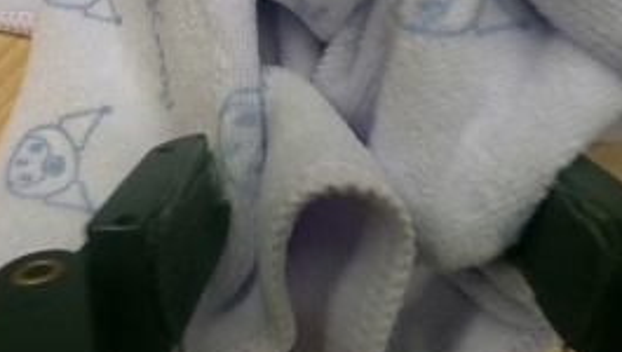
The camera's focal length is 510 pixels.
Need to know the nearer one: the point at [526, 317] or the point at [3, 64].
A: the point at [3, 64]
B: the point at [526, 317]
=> B
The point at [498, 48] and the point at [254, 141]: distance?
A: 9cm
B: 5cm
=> B
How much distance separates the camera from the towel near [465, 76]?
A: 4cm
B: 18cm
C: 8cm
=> C
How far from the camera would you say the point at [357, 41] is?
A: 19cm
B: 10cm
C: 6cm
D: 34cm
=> B
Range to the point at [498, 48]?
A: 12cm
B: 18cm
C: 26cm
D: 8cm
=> D
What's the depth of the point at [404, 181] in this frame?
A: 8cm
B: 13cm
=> A
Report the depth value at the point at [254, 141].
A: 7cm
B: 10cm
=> B
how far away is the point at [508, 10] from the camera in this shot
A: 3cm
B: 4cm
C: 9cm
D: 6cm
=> C
